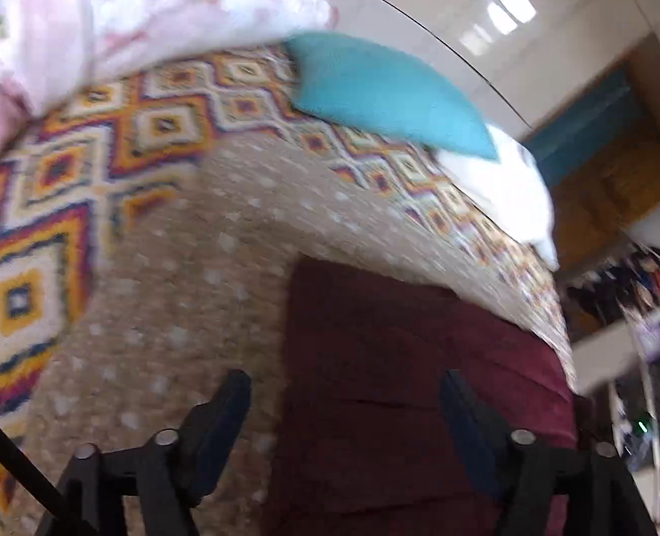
Operator: closer one? point <294, 89> / point <211, 502>
Robot: point <211, 502>
Operator: Camera distance of point <470, 245> (mm)? A rough figure will do.
Robot: 535mm
Operator: Compute the depth of point <258, 281> in camera coordinates. Measure in mm. A rough figure will do.
Robot: 259mm
Operator: Tell me the distance between the camera and point <604, 246>. Measure in mm. A rough figure will do.
Robot: 1740mm
Operator: Of point <301, 441> and point <398, 173>, which one is farther from the camera?
Robot: point <398, 173>
